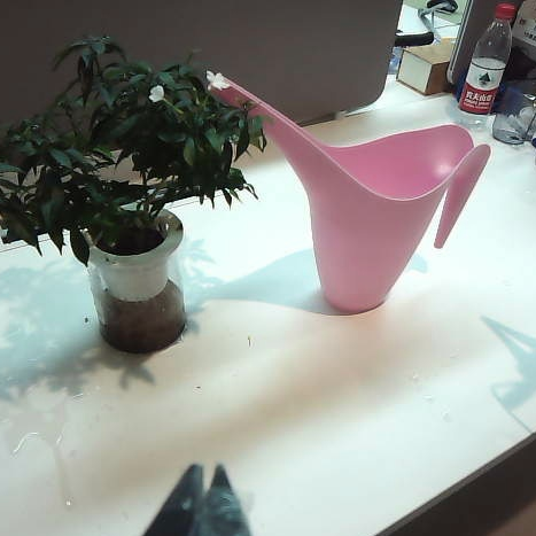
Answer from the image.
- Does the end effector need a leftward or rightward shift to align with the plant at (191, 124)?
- With respect to the fingers, the plant at (191, 124) is located on the left.
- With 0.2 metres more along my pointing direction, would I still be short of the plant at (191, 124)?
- yes
